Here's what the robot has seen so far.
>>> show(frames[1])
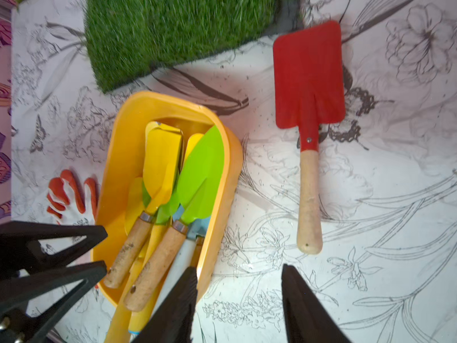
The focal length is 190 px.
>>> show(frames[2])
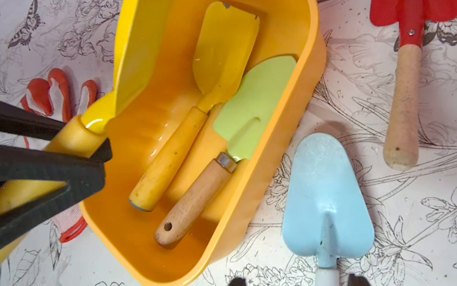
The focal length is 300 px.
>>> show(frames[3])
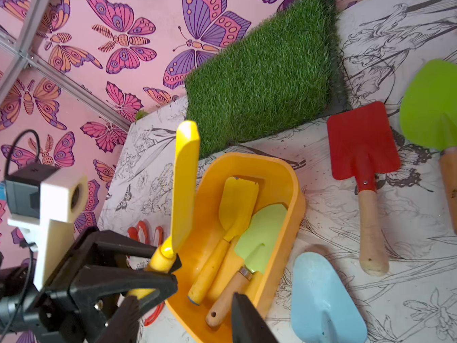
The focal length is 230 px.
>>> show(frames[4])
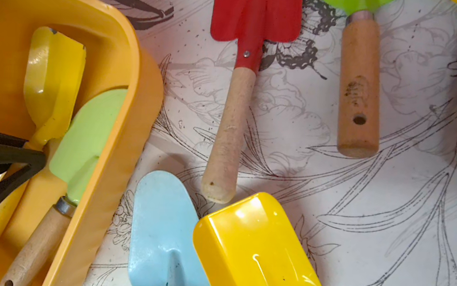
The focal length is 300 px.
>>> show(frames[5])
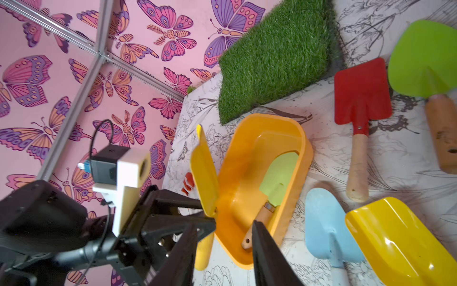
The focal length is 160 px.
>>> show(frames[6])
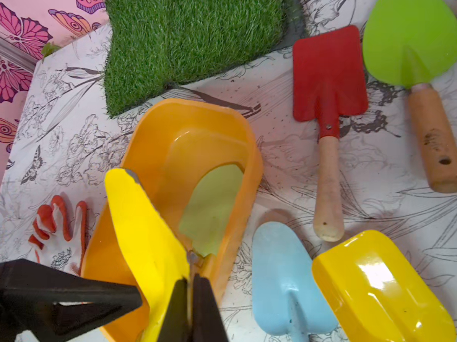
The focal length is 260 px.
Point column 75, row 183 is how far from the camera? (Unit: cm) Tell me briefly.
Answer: Depth: 43.7 centimeters.
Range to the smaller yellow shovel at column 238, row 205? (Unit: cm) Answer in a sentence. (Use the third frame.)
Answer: It's roughly 38.5 centimeters from the lens.
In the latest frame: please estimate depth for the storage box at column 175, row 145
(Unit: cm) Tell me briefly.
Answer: Roughly 34.8 centimeters.
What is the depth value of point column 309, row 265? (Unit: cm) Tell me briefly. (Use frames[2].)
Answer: Somewhere near 23.8 centimeters.
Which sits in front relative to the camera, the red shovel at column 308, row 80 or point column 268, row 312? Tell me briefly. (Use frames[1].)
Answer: Looks like the red shovel at column 308, row 80.
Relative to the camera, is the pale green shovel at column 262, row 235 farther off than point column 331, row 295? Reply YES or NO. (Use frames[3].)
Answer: YES.
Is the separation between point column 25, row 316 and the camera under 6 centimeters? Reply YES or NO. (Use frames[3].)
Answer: NO.
